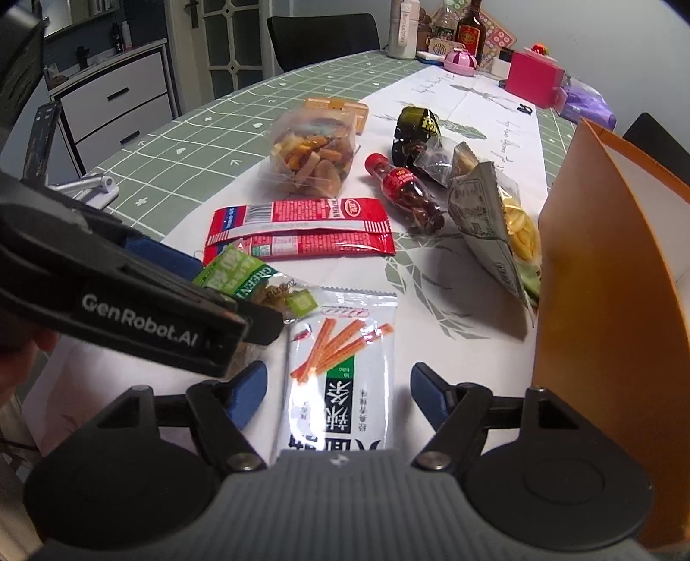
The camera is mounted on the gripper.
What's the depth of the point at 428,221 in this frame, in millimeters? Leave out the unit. 229
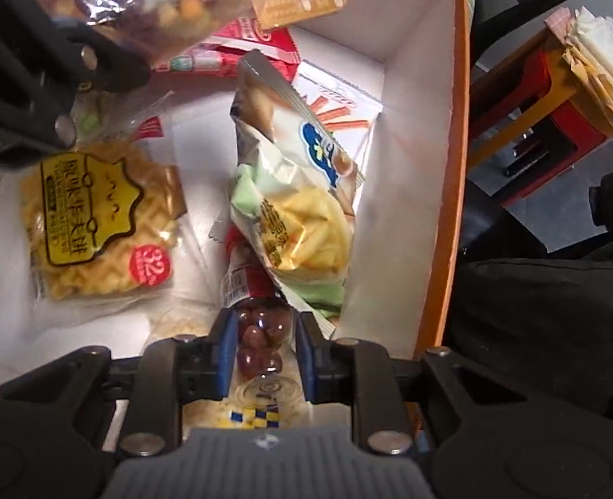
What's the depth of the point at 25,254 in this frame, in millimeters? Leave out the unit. 193
